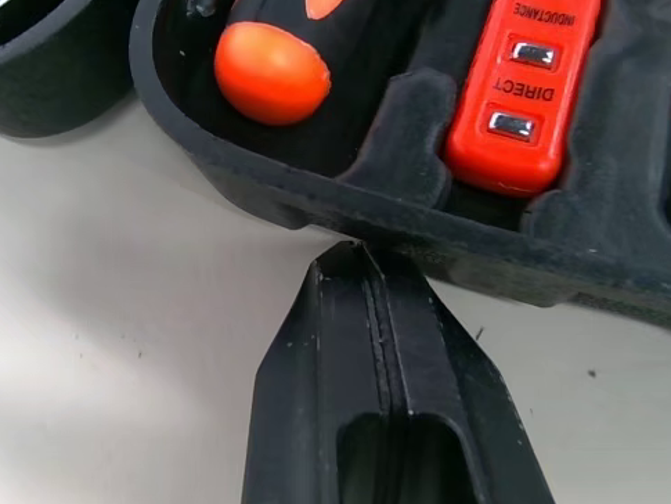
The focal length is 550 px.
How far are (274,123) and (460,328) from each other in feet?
0.156

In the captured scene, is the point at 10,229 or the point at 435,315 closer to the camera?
the point at 435,315

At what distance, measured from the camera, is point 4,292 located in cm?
10.5

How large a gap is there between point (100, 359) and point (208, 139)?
0.048 meters

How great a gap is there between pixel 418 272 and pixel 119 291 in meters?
0.057

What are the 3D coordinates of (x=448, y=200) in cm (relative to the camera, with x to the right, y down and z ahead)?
(1.8, -0.8, 8.8)

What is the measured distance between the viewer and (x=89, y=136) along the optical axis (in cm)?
11.6

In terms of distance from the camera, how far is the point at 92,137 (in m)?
0.116

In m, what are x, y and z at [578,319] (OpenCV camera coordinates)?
(0.042, 0.012, 0.095)

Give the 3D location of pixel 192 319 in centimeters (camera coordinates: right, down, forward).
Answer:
(-2.6, 1.2, 10.0)

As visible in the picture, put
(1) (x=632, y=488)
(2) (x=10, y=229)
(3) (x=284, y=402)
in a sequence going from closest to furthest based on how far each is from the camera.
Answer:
(3) (x=284, y=402), (1) (x=632, y=488), (2) (x=10, y=229)

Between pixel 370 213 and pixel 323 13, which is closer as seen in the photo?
pixel 370 213

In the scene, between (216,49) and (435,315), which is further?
(216,49)

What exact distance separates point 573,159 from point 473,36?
0.104 ft

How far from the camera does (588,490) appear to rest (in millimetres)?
84

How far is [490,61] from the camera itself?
88 millimetres

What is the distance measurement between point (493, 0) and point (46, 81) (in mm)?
85

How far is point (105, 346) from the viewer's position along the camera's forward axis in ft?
0.325

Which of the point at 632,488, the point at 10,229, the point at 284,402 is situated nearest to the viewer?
the point at 284,402

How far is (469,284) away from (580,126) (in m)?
0.030

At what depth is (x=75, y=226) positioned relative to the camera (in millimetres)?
108

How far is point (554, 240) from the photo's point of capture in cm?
7.4

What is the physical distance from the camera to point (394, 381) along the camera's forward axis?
62 mm
